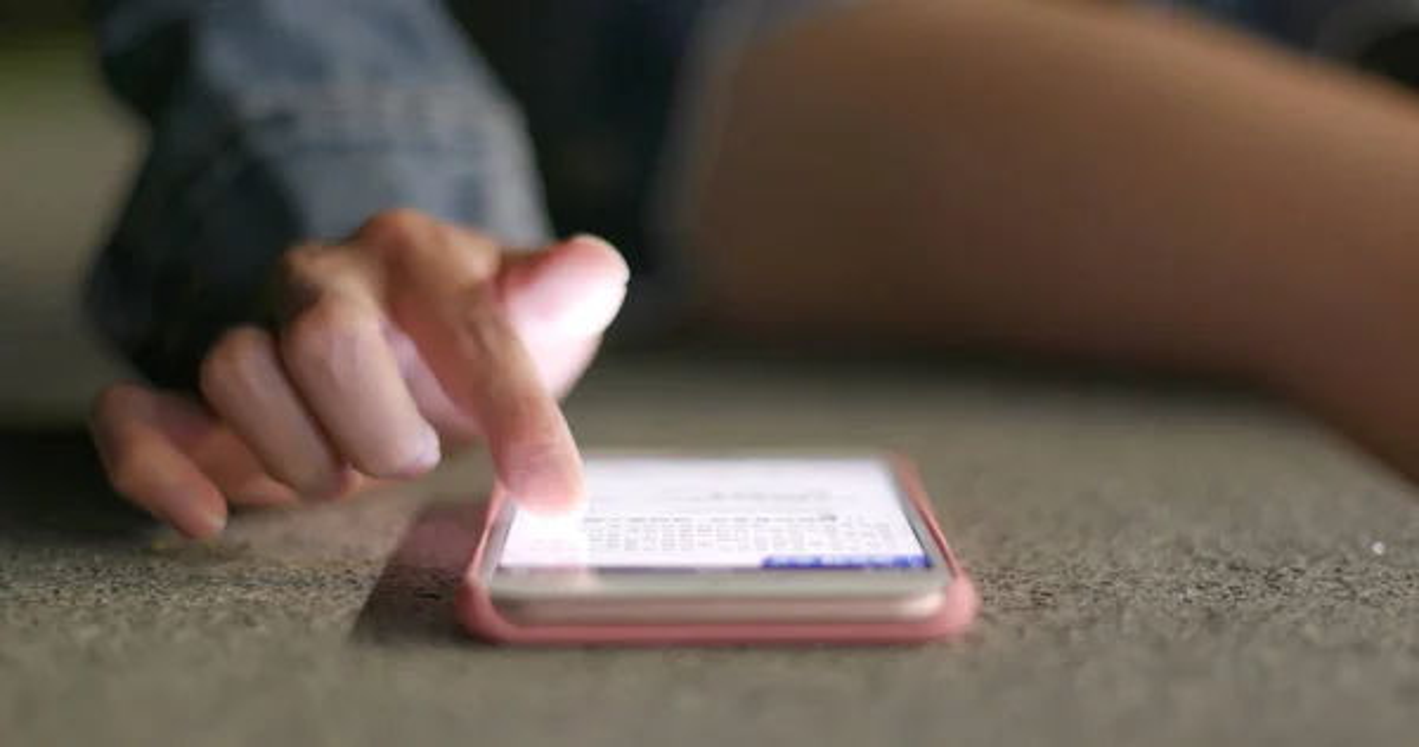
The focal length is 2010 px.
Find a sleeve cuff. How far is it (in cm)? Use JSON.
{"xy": [294, 199], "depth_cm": 40.6}
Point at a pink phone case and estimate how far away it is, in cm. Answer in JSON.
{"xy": [857, 632], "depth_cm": 29.2}
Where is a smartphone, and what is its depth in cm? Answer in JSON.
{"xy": [722, 556], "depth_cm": 30.3}
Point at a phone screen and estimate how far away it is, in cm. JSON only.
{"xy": [724, 518], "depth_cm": 32.7}
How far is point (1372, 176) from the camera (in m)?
0.446
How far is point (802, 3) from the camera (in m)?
0.554
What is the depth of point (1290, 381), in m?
0.466
